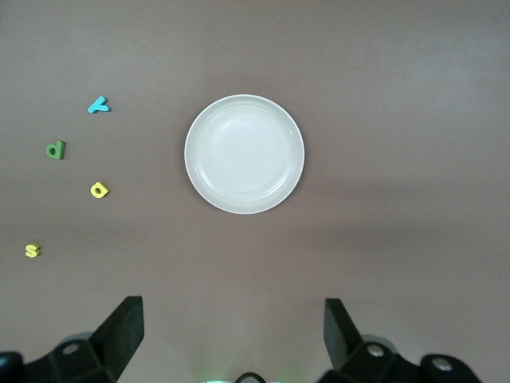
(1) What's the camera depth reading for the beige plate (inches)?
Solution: 20.9
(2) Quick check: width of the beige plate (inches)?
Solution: 7.8
